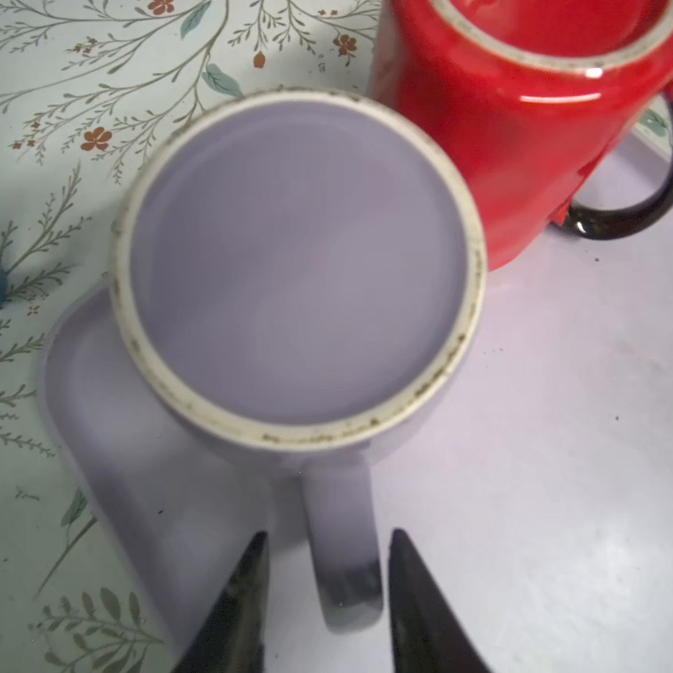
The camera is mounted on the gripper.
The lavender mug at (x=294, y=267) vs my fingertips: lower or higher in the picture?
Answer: higher
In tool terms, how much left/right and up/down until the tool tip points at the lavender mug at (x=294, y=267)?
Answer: 6 mm left, 64 mm up
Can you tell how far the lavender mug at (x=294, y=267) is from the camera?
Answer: ~79 mm
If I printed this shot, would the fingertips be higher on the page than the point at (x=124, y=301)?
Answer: no
